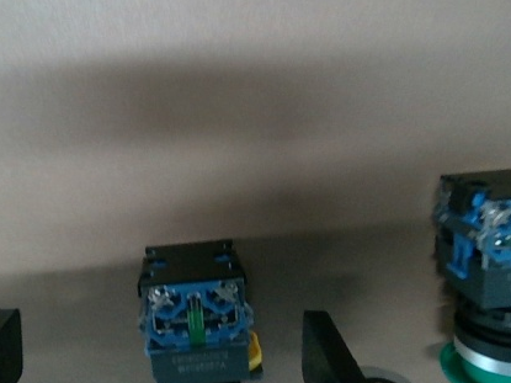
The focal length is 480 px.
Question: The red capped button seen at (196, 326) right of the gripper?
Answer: Yep.

